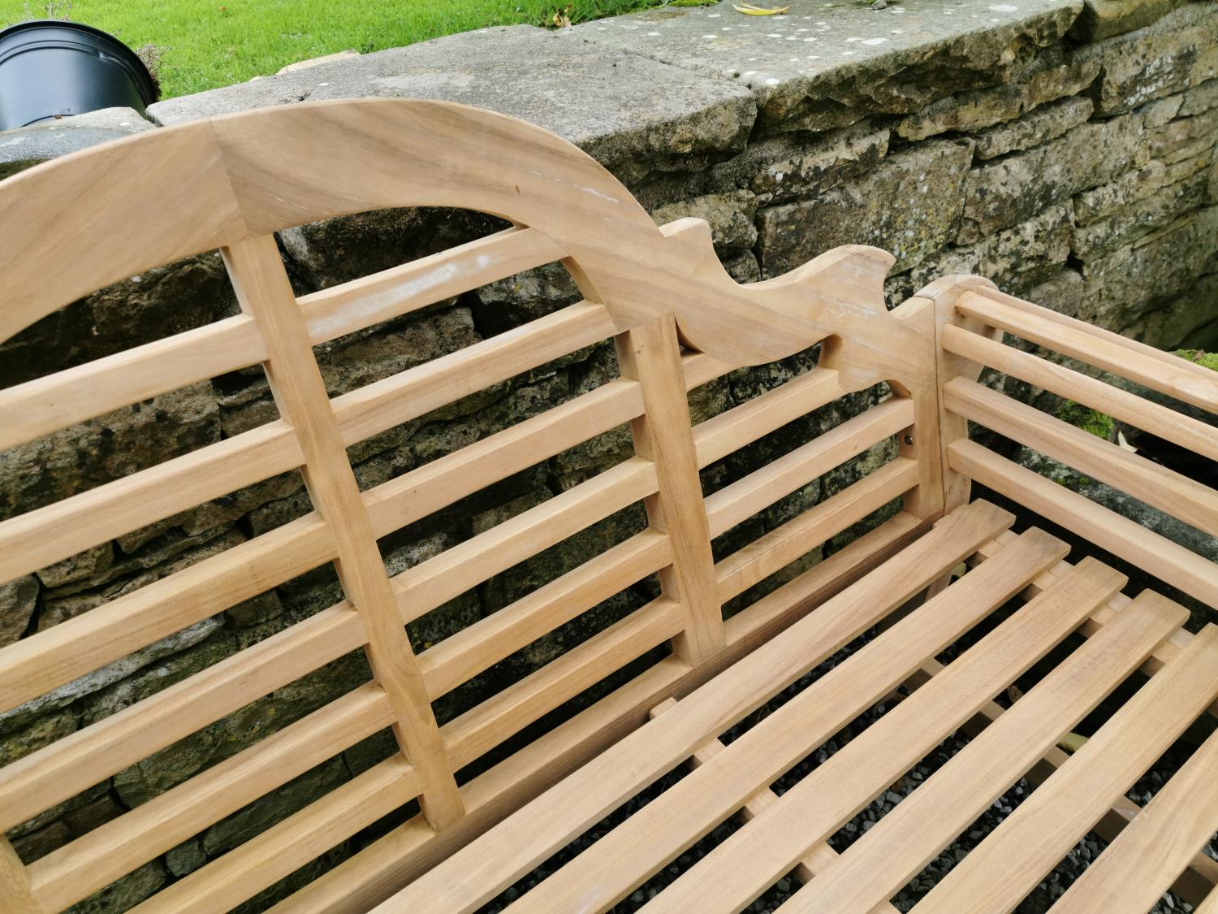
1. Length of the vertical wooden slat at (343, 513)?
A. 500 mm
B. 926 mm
A.
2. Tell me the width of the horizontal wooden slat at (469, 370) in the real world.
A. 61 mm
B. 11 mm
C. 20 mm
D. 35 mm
D.
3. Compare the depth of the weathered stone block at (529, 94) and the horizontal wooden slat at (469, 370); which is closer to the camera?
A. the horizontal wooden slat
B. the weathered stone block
A.
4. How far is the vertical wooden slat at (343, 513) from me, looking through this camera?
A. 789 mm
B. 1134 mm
B.
